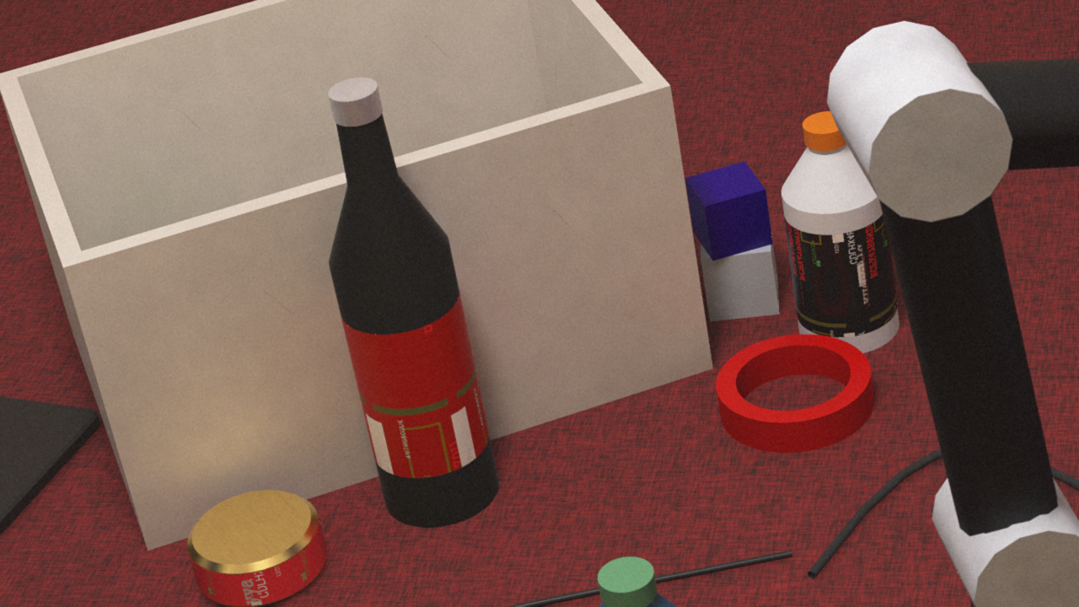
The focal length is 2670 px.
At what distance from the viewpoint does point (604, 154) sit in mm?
1715

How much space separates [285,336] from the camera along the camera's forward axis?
1705mm

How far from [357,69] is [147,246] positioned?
35.5 cm

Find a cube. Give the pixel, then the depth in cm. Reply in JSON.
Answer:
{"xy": [729, 211], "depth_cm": 182.4}

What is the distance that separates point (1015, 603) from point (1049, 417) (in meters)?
0.448

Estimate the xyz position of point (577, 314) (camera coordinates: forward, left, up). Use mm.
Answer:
(1767, -25, -8)

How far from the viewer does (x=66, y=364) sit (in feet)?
6.435

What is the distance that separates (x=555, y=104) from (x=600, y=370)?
0.273 meters

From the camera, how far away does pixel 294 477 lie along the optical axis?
1.757m

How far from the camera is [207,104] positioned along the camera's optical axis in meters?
1.928

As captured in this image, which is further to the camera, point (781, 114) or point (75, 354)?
point (781, 114)

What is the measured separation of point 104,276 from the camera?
1644 millimetres

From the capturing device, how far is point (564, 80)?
193.1 cm

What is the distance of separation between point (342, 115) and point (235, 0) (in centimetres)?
89.9

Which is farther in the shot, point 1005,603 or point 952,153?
point 1005,603

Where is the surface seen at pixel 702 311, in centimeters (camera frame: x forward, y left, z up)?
(179.7, -11.0, -0.5)

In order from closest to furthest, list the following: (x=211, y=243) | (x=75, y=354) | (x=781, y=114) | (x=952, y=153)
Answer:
1. (x=952, y=153)
2. (x=211, y=243)
3. (x=75, y=354)
4. (x=781, y=114)

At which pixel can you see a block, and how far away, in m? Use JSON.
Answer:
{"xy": [741, 284], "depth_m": 1.854}

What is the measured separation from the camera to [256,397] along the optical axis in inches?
67.68
